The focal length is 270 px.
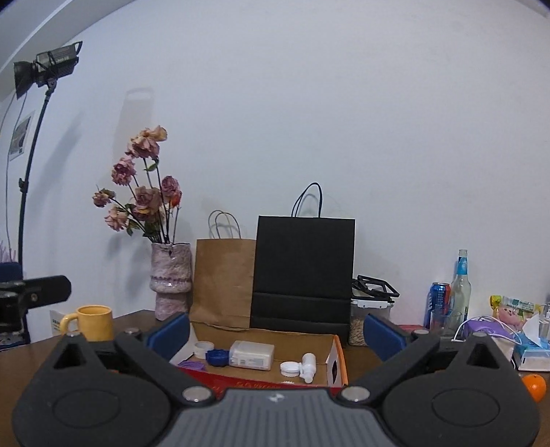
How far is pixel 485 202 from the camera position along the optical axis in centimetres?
66.3

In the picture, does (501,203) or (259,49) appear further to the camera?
(259,49)

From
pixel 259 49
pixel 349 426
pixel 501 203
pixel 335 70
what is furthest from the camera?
pixel 259 49

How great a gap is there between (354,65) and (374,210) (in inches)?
20.42

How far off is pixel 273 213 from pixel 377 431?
772 mm

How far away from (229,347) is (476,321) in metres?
0.590

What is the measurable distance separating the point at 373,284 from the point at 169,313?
0.603m

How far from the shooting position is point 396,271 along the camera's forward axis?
2.346 ft

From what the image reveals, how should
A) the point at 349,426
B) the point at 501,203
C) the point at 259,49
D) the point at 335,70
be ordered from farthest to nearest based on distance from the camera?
the point at 259,49 → the point at 335,70 → the point at 501,203 → the point at 349,426

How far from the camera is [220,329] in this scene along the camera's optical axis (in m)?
0.556

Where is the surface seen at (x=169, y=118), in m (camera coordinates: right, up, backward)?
(-0.403, 0.413, -0.934)

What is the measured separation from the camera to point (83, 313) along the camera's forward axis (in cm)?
50.5

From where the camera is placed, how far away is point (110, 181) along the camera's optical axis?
0.977m

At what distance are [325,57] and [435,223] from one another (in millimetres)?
672

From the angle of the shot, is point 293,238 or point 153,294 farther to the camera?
point 153,294

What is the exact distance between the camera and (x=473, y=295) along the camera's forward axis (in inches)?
25.49

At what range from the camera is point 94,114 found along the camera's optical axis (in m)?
1.058

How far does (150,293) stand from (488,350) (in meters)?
1.001

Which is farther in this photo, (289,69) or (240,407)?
(289,69)

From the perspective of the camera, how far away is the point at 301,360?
514 millimetres

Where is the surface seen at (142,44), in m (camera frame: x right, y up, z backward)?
(-0.676, 0.946, -1.045)

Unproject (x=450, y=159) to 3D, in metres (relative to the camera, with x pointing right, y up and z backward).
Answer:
(0.546, 0.214, -0.703)

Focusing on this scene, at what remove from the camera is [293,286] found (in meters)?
0.666
